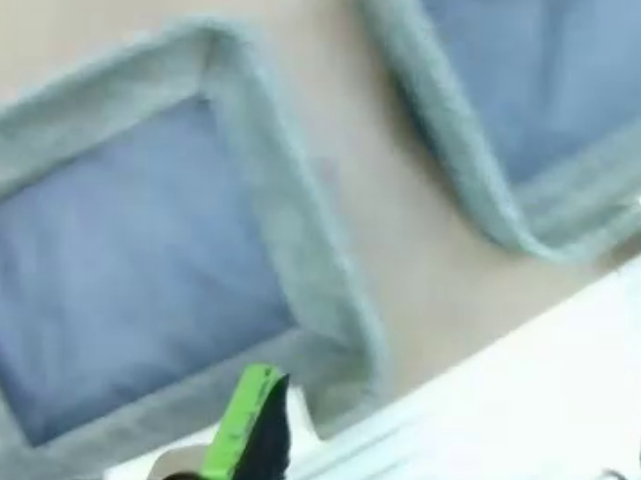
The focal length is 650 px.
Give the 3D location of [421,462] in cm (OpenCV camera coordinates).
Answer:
(9.0, 20.8, 58.1)

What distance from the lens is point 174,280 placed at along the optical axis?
413 millimetres

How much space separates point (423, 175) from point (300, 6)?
13.8 cm

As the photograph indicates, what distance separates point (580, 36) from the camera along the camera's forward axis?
410 millimetres

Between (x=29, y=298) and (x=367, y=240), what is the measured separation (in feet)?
0.751

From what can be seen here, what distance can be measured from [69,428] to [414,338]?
0.244 metres

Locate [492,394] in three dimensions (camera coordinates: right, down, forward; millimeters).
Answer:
(156, 145, 582)

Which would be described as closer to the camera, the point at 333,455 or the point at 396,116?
the point at 396,116

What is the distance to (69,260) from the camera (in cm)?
40.9

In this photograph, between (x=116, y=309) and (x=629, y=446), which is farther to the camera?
(x=629, y=446)

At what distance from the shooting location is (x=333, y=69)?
0.413 meters

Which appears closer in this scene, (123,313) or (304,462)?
(123,313)

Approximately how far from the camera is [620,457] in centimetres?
59.4

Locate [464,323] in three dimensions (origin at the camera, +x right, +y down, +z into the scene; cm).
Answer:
(9.5, 5.6, 42.7)

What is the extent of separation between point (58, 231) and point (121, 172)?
5.8 centimetres

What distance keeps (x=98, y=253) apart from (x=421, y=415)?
1.071 ft

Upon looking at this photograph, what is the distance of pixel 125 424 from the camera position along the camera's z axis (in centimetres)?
41.3

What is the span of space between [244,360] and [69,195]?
15.5cm

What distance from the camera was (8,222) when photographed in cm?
40.5

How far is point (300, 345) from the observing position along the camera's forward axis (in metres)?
0.411

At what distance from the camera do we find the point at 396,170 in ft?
1.374
